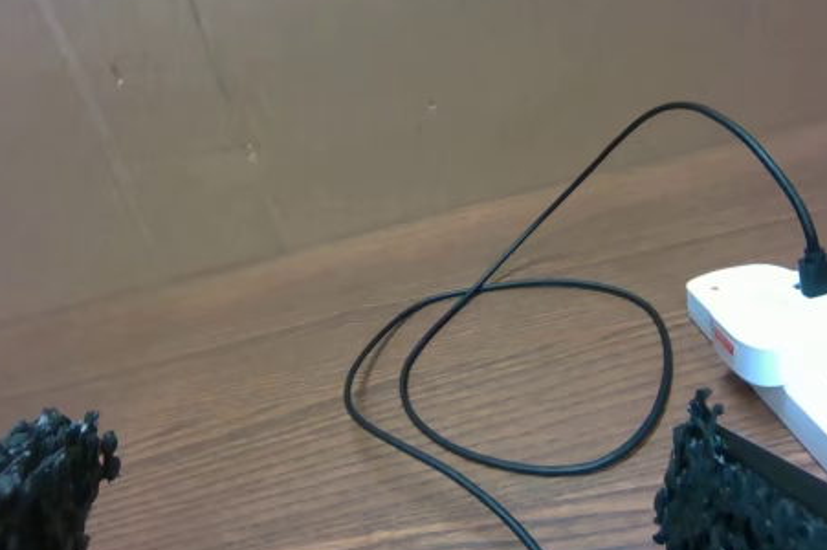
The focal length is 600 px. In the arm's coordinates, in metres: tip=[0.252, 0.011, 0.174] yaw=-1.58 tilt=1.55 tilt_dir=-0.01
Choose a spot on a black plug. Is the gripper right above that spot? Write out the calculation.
Black plug: at (818, 270)
Where the gripper would land: below the picture
Error right in the picture ≈ 0.196 m
Error up in the picture ≈ 0.203 m
Picture right, in the arm's axes = (cos(yaw), sin(yaw)) = (cos(-1.58), sin(-1.58)) = (-0.009, -1.000)
Picture up, in the arm's axes = (-sin(yaw), cos(yaw)) = (1.000, -0.009)
Move = error right × picture right + error up × picture up = 0.196 × (-0.009, -1.000) + 0.203 × (1.000, -0.009) = (0.201, -0.198) m
Target = tip + move = (0.252, 0.011) + (0.201, -0.198) = (0.453, -0.187) m
Distance to move = √(0.201² + (-0.198)²) = 0.282 m
Lined up (within 0.02 m)? 0.282 ≥ 0.02, so no
